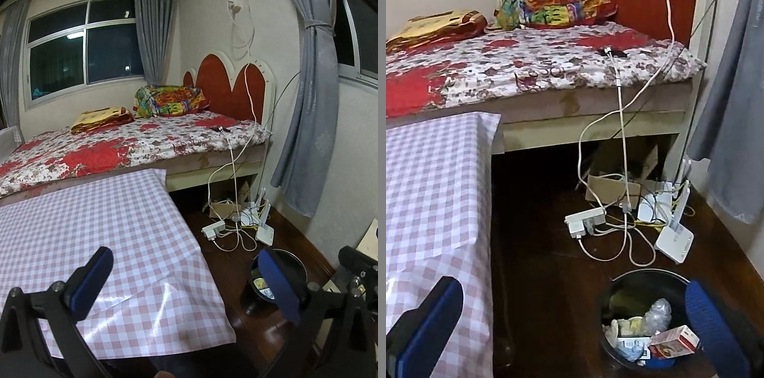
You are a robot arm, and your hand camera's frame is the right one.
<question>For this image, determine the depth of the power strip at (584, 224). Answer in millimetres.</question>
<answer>980 mm</answer>
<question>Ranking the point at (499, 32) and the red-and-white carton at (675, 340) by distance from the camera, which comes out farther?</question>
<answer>the point at (499, 32)</answer>
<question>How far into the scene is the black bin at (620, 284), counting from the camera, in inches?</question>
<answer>24.0 in</answer>
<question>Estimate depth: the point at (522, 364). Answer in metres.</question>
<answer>0.647 m</answer>
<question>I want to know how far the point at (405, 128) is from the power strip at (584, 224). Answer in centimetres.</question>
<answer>62.9 cm</answer>
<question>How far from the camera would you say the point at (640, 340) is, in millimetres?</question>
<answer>585 mm</answer>
